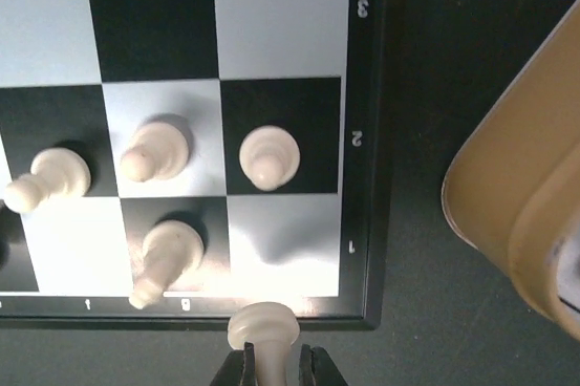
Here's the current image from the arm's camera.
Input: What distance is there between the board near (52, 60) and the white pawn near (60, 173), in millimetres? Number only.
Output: 29
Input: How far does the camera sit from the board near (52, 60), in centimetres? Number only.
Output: 10.6
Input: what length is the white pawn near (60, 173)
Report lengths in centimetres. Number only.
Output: 2.2
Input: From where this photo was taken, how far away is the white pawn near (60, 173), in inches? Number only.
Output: 4.3
